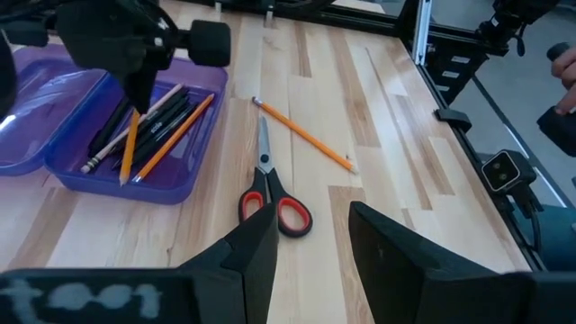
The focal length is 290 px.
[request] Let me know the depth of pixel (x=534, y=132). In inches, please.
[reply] 84.1
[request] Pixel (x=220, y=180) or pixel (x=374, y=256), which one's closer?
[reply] pixel (x=374, y=256)
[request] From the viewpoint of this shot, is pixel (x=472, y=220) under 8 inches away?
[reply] no
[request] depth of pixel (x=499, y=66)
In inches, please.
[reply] 109.6
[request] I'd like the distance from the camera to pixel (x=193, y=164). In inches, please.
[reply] 12.2
